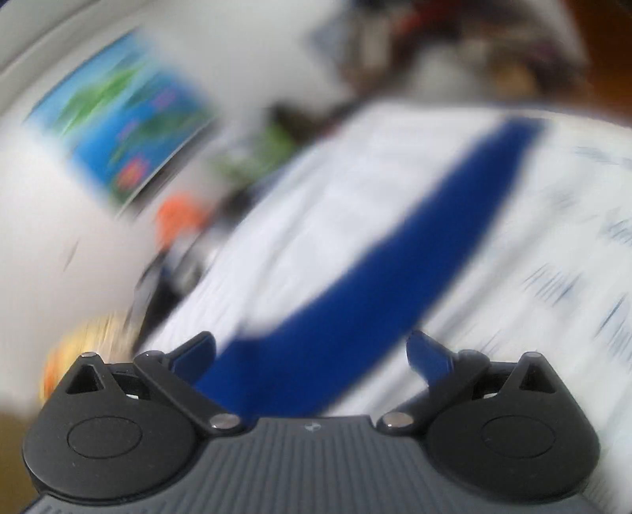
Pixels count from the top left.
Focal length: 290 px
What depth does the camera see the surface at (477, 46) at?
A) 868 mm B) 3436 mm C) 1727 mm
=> A
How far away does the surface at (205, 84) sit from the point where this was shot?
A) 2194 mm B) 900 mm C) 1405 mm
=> A
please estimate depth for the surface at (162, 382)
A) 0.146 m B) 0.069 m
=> B
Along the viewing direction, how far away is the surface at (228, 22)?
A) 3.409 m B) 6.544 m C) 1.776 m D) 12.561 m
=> C
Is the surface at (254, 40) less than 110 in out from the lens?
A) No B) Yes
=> B
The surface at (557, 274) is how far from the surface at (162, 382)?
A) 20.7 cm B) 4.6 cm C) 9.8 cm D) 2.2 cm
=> A
